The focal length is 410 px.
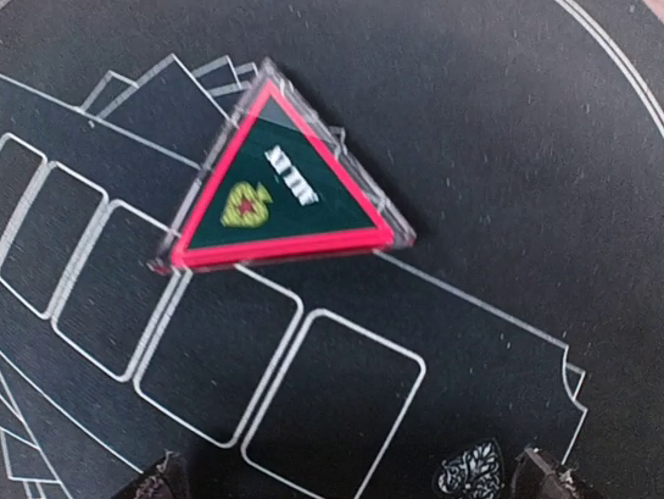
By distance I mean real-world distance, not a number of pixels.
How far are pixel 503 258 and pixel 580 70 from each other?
8.1 centimetres

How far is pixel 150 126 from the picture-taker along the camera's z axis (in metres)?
0.122

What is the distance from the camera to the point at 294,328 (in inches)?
4.14

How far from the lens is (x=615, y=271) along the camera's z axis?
0.104m

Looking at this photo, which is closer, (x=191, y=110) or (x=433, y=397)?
(x=433, y=397)

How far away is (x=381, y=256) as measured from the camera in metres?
0.109

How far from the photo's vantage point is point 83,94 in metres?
0.128

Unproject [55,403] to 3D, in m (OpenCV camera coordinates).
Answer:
(-0.086, 0.046, 0.102)

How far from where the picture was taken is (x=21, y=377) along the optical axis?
4.10 inches

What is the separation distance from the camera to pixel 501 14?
12.8 centimetres

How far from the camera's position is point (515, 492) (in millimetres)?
87

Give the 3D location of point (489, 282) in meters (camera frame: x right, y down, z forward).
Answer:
(0.042, 0.009, 0.106)

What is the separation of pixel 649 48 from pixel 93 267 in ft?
0.744

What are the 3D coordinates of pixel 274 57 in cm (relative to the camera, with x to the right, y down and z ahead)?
(-1.9, -6.3, 12.6)

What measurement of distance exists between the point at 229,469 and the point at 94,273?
0.226 feet

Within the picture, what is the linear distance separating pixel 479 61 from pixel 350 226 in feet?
0.243

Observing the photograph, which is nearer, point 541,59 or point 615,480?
point 615,480

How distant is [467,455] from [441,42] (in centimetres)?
12.8

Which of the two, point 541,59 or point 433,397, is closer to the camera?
point 433,397

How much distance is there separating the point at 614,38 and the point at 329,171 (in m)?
0.133

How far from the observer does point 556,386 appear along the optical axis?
98mm
